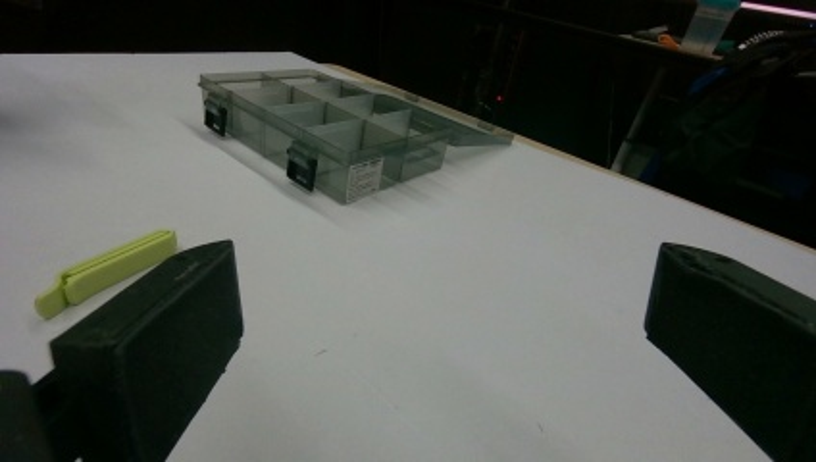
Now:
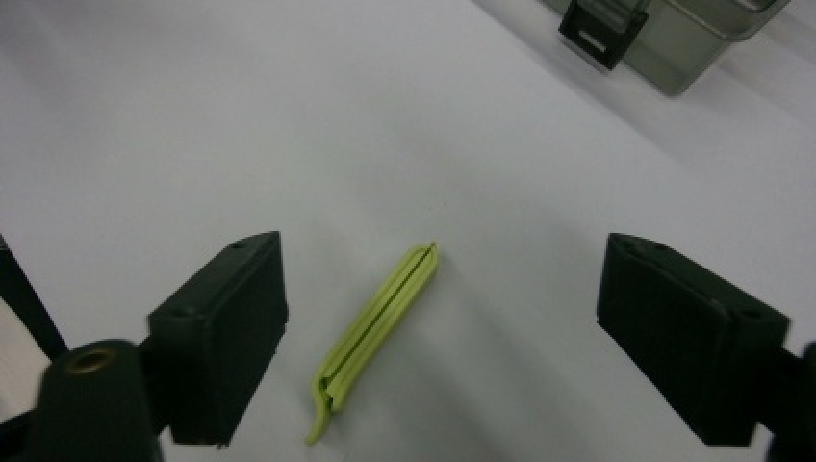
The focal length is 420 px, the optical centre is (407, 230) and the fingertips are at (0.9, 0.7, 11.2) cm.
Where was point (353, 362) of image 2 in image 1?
[92, 267]
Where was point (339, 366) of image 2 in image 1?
[81, 270]
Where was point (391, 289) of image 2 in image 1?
[136, 241]
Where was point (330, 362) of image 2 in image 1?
[76, 268]
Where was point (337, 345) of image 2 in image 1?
[86, 260]
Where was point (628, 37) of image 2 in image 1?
[311, 171]
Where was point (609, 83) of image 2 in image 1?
[311, 198]
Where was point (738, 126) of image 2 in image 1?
[375, 217]
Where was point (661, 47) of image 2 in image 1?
[336, 184]
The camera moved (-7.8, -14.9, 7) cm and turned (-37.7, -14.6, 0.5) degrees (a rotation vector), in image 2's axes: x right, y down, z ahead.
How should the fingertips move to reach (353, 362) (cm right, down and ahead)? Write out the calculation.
Match in image 1: (92, 267)
Lens distortion: small
Corrected for the turn = (92, 267) rotated by (37.7, 14.6, -0.5) degrees = (201, -20)
Disparity in y = -20 − 362 = -382 px
Pixels from centre = -20 − 230 = -250 px
Depth = (focal length × move down − pixels from centre × move ahead) / disparity = (420 × (-14.9) − (-250) × 7) / (-382) = (-6258 − (-1750)) / (-382) = -4508 / (-382) = 11.8 cm
Right of the camera = (x − centre x) × depth / focal length = (353 − 407) × 11.8 / 420 = -1.5 cm
Down from the camera = (y − centre y) × depth / focal length = (362 − 230) × 11.8 / 420 = 3.7 cm
From the fingertips = (right, down, depth) − fingertips = (-1.5, 3.7, 11.8) − (0.9, 0.7, 11.2) = (-2.4, 3.0, 0.6) cm
Between the fingers? no
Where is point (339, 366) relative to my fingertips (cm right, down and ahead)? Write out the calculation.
Match in image 1: (81, 270)
Lens distortion: small
Corrected for the turn = (81, 270) rotated by (37.7, 14.6, -0.5) degrees = (192, -16)
Disparity in y = -16 − 366 = -382 px
Pixels from centre = -16 − 230 = -246 px
Depth = (focal length × move down − pixels from centre × move ahead) / disparity = (420 × (-14.9) − (-246) × 7) / (-382) = (-6258 − (-1722)) / (-382) = -4536 / (-382) = 11.9 cm
Right of the camera = (x − centre x) × depth / focal length = (339 − 407) × 11.9 / 420 = -1.9 cm
Down from the camera = (y − centre y) × depth / focal length = (366 − 230) × 11.9 / 420 = 3.9 cm
From the fingertips = (right, down, depth) − fingertips = (-1.9, 3.9, 11.9) − (0.9, 0.7, 11.2) = (-2.8, 3.2, 0.7) cm
Between the fingers? no
